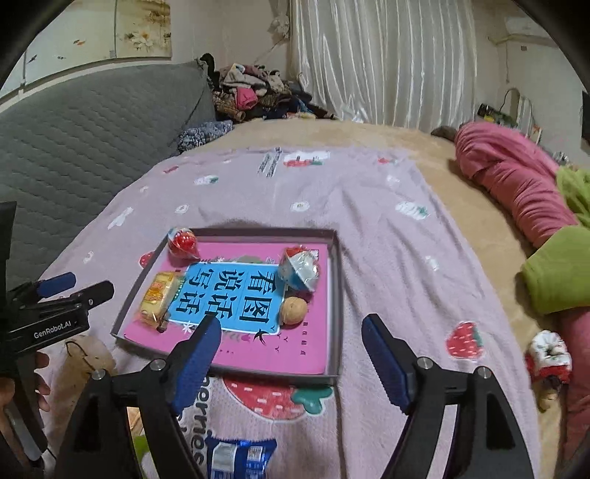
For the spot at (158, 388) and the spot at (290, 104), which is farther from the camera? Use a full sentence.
In this photo, of the spot at (158, 388) and the spot at (290, 104), the more distant one is the spot at (290, 104).
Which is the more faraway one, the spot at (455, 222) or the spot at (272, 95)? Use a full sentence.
Comparing the spot at (272, 95) and the spot at (455, 222), the more distant object is the spot at (272, 95).
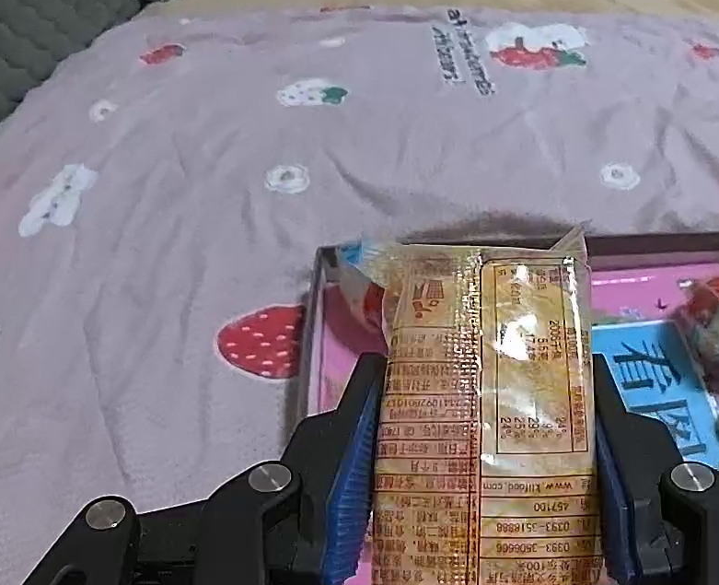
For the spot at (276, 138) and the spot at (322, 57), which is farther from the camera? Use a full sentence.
In this photo, of the spot at (276, 138) and the spot at (322, 57), the more distant one is the spot at (322, 57).
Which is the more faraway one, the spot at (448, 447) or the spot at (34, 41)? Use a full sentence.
Comparing the spot at (34, 41) and the spot at (448, 447), the more distant object is the spot at (34, 41).
